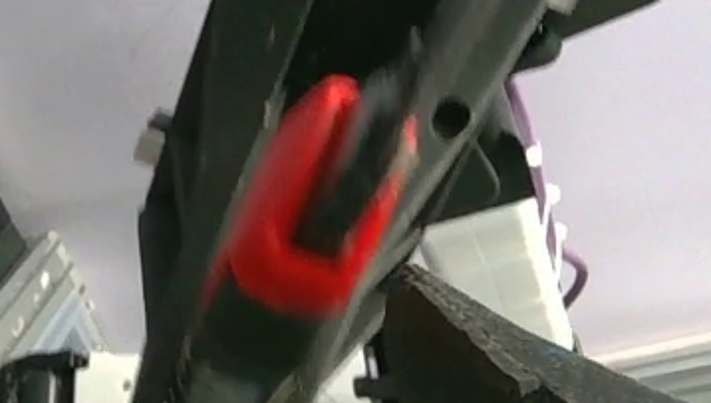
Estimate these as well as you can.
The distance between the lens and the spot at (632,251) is 0.799 m.
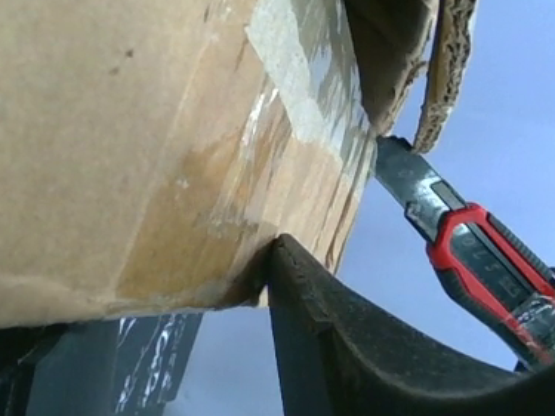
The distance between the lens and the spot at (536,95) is 0.850 m.
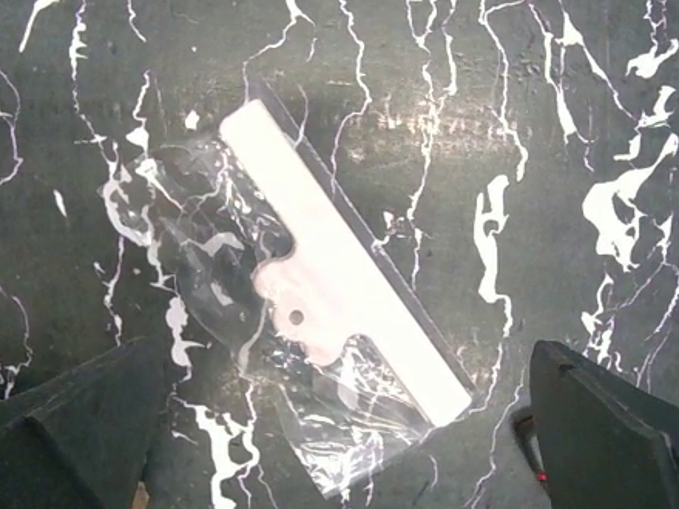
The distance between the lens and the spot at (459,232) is 0.271 m.
